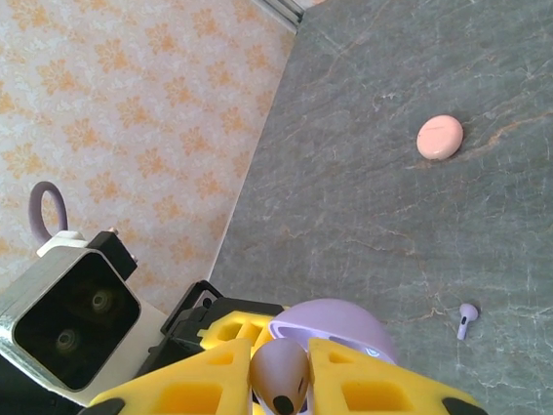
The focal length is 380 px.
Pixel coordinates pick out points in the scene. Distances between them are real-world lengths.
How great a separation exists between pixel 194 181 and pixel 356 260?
1.378 feet

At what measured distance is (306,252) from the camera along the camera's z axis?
0.539m

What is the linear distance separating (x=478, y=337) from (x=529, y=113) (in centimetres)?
21.5

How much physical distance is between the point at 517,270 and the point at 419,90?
25.0 centimetres

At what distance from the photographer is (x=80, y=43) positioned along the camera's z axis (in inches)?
24.66

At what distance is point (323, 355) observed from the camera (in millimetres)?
79

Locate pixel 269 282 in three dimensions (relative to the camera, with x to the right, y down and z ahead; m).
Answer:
(-0.010, 0.115, 0.581)

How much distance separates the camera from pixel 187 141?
751 millimetres

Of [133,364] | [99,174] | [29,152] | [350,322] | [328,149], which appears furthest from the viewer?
[99,174]

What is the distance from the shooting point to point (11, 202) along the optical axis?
0.606 meters

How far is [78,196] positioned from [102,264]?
578 mm

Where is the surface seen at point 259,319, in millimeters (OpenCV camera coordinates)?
(-7, 47, 160)

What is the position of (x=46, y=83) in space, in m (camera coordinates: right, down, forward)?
(-0.366, -0.197, 0.609)

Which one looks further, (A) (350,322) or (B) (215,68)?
(B) (215,68)

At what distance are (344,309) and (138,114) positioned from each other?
26.03 inches

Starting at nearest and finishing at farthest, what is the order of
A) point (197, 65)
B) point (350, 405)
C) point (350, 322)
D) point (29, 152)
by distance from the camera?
point (350, 405) → point (350, 322) → point (29, 152) → point (197, 65)

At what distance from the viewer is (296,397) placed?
0.079 meters

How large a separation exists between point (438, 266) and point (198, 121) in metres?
0.542

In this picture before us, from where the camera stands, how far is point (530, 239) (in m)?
0.324

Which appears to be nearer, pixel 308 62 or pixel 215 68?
pixel 308 62

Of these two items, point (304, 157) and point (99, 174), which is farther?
point (99, 174)

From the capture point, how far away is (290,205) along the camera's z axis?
0.602m

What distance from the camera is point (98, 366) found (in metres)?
0.150
